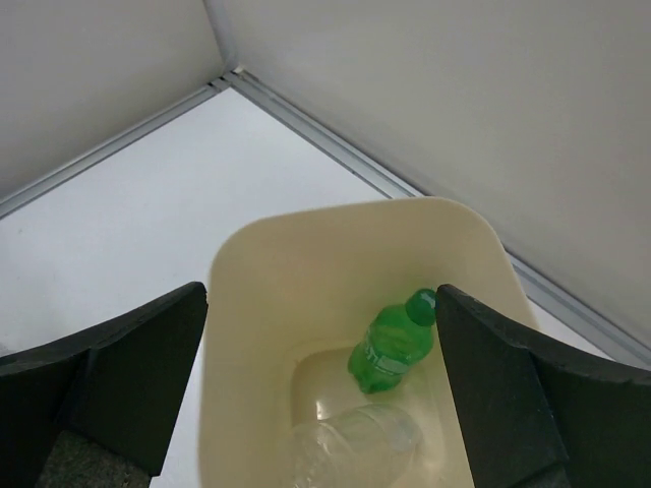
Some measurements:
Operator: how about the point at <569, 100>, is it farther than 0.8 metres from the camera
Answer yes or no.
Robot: no
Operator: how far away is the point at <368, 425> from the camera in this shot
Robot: 0.421 metres
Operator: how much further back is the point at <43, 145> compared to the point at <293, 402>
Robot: 0.262 metres
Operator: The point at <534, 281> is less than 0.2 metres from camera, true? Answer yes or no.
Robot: no
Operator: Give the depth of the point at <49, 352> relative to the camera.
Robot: 0.083 metres
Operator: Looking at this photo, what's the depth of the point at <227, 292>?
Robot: 0.283 metres
